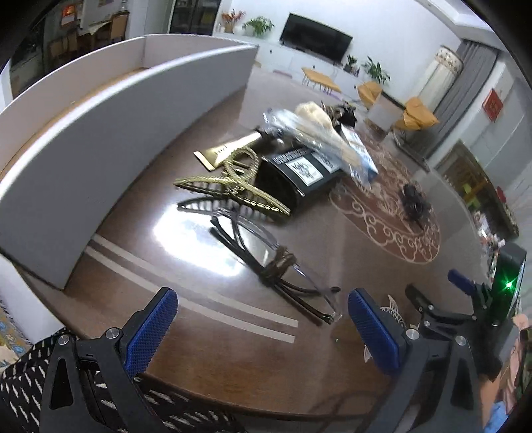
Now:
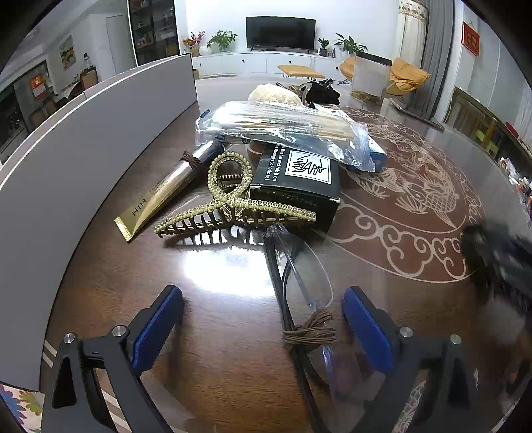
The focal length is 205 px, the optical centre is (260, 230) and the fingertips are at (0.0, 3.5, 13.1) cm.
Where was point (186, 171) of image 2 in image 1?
[258, 138]
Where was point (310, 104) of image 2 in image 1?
[337, 124]
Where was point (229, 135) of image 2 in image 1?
[288, 134]
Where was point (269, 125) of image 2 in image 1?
[313, 137]
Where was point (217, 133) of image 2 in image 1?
[280, 129]
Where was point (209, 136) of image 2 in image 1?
[272, 128]
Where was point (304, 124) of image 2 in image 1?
[335, 146]
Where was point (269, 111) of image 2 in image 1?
[313, 127]
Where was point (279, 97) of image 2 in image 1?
[319, 117]
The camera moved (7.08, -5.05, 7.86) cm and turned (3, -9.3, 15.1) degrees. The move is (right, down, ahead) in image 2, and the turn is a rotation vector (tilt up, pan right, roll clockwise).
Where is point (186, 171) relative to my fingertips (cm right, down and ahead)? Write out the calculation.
Same point in image 1: (258, 138)
Lens distortion: small
Without the rotation = (258, 138) rotated by (-3, 9.3, -15.1) degrees = (269, 150)
Parallax in x = 269 - 186 = 83 px
Pixels from centre = 269 - 260 = 9 px
Depth = (focal length * move right - pixels from centre * move ahead) / parallax = (205 * 7.08 - 9 * 7.86) / 83 = (1451.4 - 70.74) / 83 = 1380.66 / 83 = 16.6 cm
Right of the camera ~ -6.5 cm
Down from the camera ~ -5.2 cm
Offset = (right, down, depth) - fingertips = (-6.5, -5.2, 16.6) - (0.0, 3.5, 13.1) = (-6.5, -8.7, 3.5) cm
Between the fingers? no
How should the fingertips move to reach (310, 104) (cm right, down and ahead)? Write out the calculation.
Same point in image 1: (337, 124)
Lens distortion: too large to triangulate
Estimated depth ~ 21.5 cm
Right of the camera ~ 6.3 cm
Down from the camera ~ -15.8 cm
Offset = (right, down, depth) - fingertips = (6.3, -15.8, 21.5) - (0.0, 3.5, 13.1) = (6.3, -19.3, 8.4) cm
Between the fingers? no
